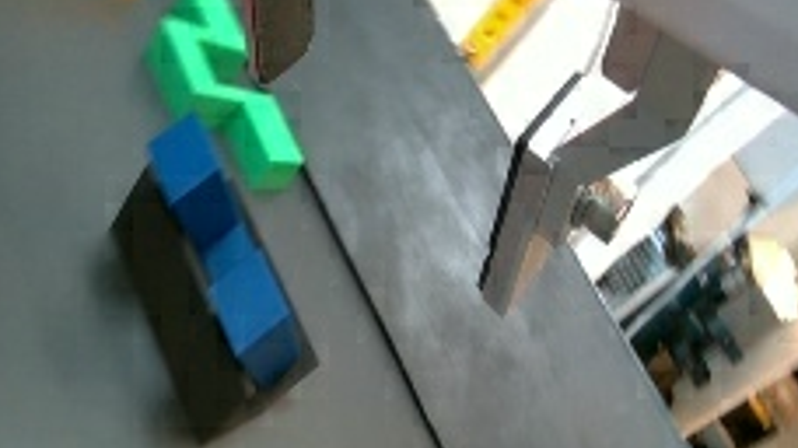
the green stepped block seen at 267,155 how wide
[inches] 2.0 in.
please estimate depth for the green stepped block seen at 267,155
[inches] 18.1 in.
